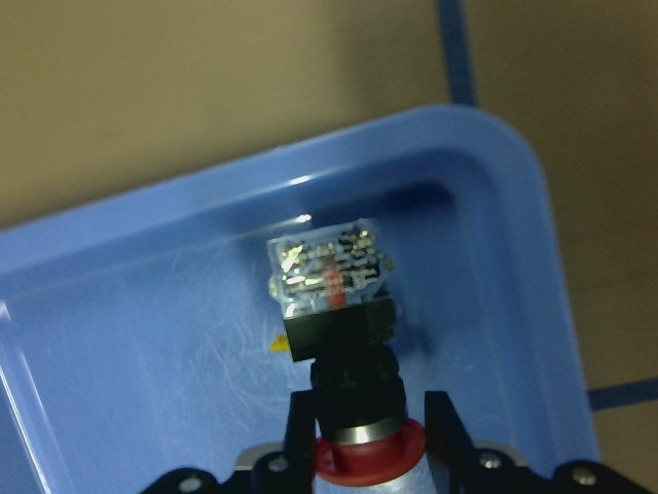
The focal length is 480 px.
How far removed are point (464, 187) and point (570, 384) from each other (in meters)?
0.083

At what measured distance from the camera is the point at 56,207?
20.7 centimetres

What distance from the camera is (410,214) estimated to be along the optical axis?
0.641 ft

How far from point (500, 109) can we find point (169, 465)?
212 mm

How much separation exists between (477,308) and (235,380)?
109 mm

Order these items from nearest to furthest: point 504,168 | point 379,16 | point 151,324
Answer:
point 504,168
point 379,16
point 151,324

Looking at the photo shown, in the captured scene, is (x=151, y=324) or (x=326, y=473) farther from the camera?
(x=151, y=324)

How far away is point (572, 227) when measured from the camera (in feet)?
0.637

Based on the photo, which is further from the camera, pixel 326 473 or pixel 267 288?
pixel 267 288

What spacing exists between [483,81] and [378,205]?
0.064 m

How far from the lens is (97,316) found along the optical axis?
21.0cm

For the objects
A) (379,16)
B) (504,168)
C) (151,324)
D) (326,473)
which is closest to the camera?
(326,473)

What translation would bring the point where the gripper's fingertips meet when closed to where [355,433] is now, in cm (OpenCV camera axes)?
(-0.5, -0.3, -2.1)

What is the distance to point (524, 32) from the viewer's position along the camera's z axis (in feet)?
0.608

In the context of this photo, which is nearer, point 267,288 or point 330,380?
point 330,380

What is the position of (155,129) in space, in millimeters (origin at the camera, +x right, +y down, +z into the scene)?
(-74, -49, 199)

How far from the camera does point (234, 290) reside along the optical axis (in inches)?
8.05

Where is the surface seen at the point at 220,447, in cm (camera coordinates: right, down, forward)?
(-5.1, 9.1, 21.5)

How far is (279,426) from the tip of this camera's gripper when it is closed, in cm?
6.6

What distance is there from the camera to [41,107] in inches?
7.92

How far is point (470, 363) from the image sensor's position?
20.3 centimetres

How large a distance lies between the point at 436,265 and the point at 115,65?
15.7cm

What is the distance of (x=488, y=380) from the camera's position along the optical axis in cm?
20.3

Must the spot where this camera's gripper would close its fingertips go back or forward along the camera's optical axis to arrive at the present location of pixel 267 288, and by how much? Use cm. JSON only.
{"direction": "forward", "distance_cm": 4.3}

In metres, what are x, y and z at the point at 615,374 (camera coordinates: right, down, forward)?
(0.120, 0.054, 0.202)

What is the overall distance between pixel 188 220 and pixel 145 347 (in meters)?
0.070

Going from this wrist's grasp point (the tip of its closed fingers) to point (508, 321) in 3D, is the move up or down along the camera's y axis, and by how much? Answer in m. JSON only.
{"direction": "up", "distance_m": 0.028}
